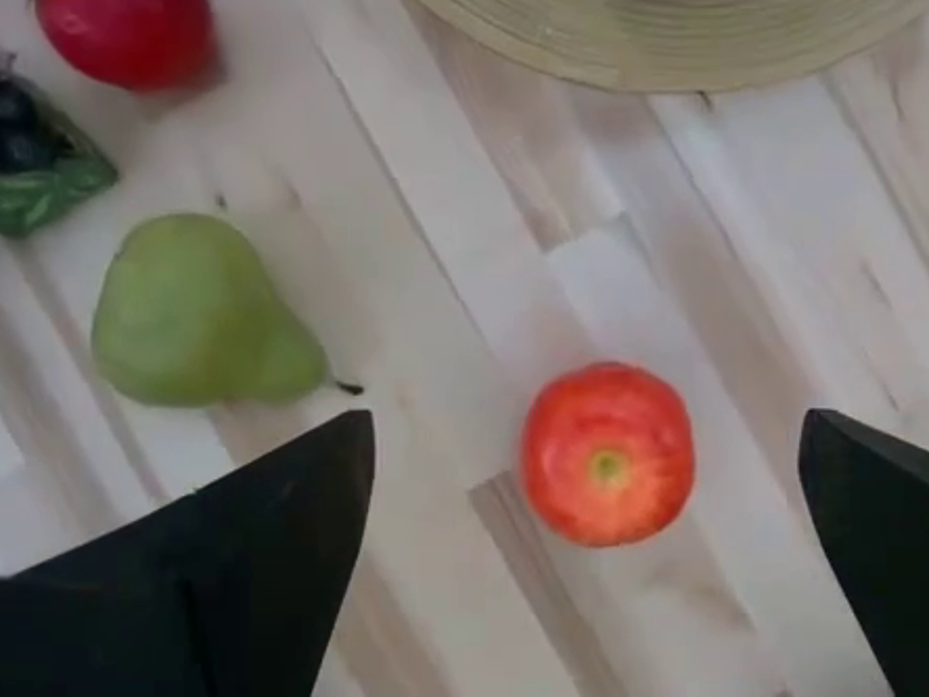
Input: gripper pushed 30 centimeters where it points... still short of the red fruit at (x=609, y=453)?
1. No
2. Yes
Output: 1. No
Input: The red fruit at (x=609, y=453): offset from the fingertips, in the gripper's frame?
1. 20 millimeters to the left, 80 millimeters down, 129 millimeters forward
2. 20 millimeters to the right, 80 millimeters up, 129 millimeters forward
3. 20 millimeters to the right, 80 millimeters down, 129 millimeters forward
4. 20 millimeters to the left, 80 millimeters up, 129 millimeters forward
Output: 3. 20 millimeters to the right, 80 millimeters down, 129 millimeters forward
